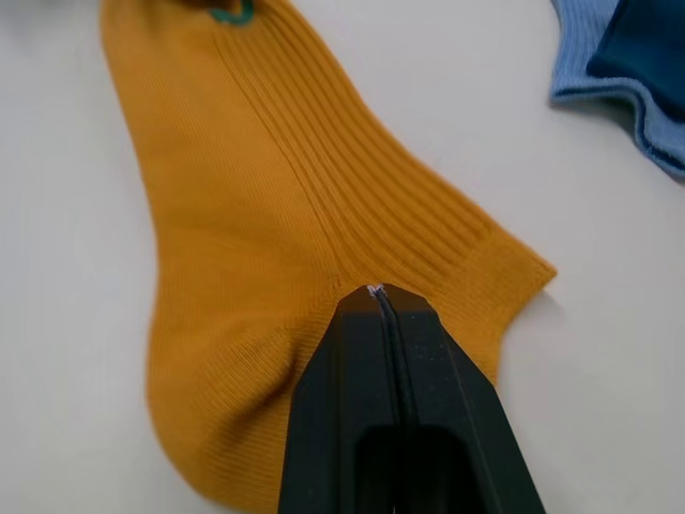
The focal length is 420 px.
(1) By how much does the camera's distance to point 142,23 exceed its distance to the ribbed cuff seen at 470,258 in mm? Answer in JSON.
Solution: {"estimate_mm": 53}
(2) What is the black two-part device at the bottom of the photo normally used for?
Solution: Gripping and picking up objects
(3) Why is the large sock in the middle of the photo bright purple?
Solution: The large sock is not purple; it is mustard yellow.
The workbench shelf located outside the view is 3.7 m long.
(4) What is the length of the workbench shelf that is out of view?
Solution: The workbench shelf is 3.7 m long.
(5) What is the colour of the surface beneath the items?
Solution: White or pale grey
